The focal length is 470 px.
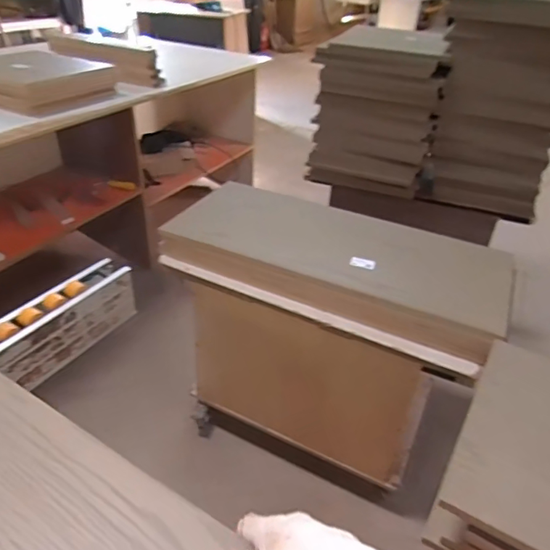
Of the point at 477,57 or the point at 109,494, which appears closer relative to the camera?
the point at 109,494

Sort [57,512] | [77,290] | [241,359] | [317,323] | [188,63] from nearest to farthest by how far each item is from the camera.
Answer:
1. [57,512]
2. [77,290]
3. [317,323]
4. [241,359]
5. [188,63]

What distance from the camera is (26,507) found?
1.370 ft

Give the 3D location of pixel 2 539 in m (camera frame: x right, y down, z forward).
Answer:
(-0.227, 0.220, 0.395)

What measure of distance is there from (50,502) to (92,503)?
0.036 m

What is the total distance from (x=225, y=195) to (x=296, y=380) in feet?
1.781

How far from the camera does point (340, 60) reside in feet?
4.828

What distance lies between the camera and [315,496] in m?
1.417

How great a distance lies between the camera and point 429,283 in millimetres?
1083

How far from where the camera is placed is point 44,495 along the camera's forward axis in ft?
1.404

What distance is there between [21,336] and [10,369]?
0.147 feet

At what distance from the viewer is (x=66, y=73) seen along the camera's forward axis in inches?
63.21

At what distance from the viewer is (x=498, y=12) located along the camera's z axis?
1343 mm

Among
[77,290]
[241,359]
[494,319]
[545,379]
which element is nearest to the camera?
[77,290]

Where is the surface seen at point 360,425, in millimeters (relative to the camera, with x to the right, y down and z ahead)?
(221, 390, 1228)

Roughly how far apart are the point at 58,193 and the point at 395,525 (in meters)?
1.636

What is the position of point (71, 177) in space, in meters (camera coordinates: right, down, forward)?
(-0.833, -0.397, 1.940)

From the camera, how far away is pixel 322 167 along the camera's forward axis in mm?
1693

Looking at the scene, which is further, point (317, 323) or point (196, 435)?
point (196, 435)

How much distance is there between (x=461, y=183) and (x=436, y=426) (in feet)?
2.597

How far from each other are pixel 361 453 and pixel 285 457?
0.277 meters

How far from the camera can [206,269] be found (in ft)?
4.187

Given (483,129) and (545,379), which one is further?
(483,129)
